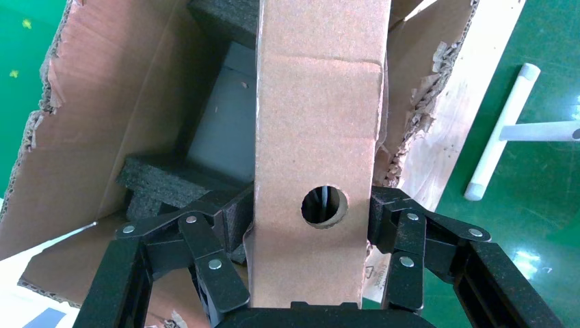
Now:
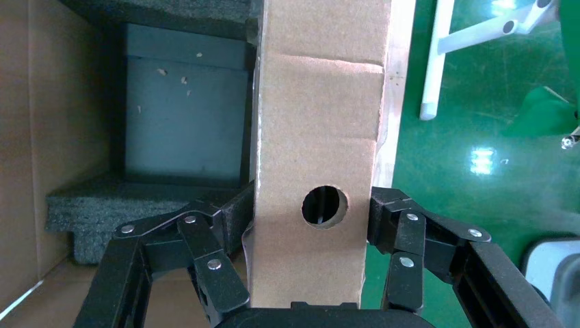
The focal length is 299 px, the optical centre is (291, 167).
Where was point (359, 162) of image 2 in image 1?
moved
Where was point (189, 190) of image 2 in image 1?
[233, 190]
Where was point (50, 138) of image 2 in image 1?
[145, 112]
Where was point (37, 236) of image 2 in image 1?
[107, 185]
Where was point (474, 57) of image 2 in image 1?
[537, 153]
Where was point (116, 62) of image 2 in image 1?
[211, 68]
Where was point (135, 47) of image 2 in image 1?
[229, 60]
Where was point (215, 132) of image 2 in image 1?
hidden
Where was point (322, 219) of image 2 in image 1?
moved
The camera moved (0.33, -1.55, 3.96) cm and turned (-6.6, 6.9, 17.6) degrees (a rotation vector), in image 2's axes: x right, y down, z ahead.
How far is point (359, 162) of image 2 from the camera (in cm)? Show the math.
In image 1: it moved, so can't triangulate
Estimated depth ≈ 12.7 cm
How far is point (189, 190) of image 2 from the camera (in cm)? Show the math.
In image 1: (233, 190)
Lens distortion: small
With the camera's turn undone = (233, 190) rotated by (6.6, -6.9, -17.6) degrees = (200, 179)
Shift in x = 200 - 189 = 11 px
Pixels from centre = 200 - 291 = -91 px
Depth = (focal length × move right - pixels from centre × move ahead) / shift = (299 × 0.33 - (-91) × 3.96) / 11 = (98.67 - (-360.36)) / 11 = 459.03 / 11 = 41.7 cm
